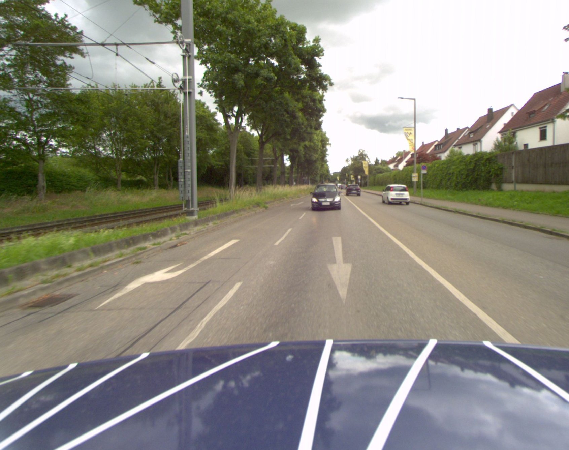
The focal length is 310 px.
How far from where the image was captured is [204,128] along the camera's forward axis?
142ft

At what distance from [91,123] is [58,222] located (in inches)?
345

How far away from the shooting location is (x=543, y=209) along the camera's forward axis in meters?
12.5

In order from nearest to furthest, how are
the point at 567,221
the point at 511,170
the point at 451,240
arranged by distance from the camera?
the point at 451,240 < the point at 567,221 < the point at 511,170

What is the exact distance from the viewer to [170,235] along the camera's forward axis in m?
9.94

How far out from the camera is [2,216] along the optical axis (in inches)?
665

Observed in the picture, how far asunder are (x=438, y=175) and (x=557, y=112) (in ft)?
44.1

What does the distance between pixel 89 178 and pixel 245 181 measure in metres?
50.8

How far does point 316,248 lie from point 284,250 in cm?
84

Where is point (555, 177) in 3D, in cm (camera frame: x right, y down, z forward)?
(1415, -238, 1382)

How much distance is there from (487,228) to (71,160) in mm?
31712

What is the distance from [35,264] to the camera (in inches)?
243

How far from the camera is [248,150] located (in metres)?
60.6

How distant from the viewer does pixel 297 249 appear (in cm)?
805

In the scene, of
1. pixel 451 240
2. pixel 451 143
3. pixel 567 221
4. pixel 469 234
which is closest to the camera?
pixel 451 240

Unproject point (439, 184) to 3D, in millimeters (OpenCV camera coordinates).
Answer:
(16037, -4028, 29221)

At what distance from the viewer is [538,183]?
49.7ft

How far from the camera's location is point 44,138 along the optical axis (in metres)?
20.2

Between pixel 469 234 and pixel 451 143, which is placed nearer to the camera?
pixel 469 234

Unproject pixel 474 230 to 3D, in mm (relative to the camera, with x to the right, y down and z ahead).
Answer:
(7133, 225, 10589)

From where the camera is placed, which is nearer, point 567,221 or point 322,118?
point 567,221

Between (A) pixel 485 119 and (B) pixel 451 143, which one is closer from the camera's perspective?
(A) pixel 485 119

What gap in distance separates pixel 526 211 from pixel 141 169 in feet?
112
